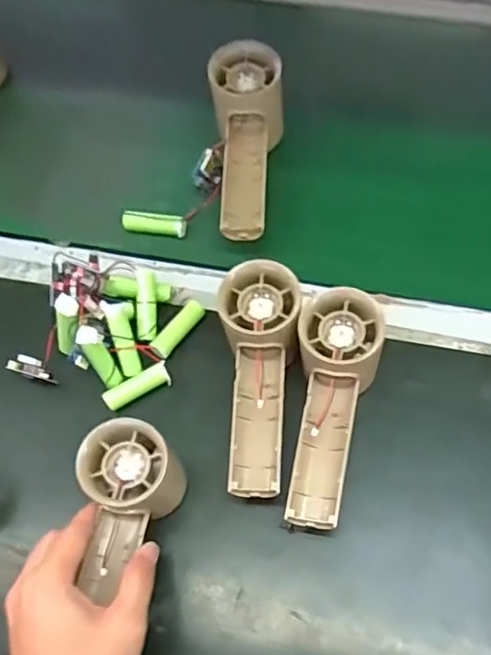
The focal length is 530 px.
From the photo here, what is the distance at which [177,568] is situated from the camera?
327 mm

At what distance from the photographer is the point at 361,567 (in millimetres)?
320

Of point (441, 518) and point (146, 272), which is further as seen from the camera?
point (146, 272)

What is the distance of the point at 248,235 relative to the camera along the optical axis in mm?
473

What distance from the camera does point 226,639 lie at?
30.4 cm

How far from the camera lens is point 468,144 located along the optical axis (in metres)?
0.59

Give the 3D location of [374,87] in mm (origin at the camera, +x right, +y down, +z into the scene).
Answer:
(145, -229, 672)

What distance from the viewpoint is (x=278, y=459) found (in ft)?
1.13

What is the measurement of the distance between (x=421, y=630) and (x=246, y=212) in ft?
1.13

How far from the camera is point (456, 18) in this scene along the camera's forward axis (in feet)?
2.06

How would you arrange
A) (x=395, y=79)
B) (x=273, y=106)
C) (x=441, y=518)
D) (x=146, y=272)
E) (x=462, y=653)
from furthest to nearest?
(x=395, y=79), (x=273, y=106), (x=146, y=272), (x=441, y=518), (x=462, y=653)

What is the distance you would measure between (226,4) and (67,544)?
56.7cm

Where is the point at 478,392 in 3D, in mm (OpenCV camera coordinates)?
(175, 51, 387)

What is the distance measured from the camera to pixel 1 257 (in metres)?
0.51

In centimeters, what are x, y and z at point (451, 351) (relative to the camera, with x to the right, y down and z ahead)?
(15.8, 2.3, 40.7)

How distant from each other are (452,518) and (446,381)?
106mm

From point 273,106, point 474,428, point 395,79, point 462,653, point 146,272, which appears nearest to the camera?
point 462,653

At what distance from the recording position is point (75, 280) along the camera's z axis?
0.43 meters

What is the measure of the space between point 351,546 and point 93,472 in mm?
177

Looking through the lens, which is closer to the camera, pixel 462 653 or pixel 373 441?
pixel 462 653

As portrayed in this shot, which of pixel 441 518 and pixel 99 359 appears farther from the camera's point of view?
pixel 99 359

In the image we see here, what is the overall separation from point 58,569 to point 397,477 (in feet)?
0.76

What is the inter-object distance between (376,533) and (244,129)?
347 mm
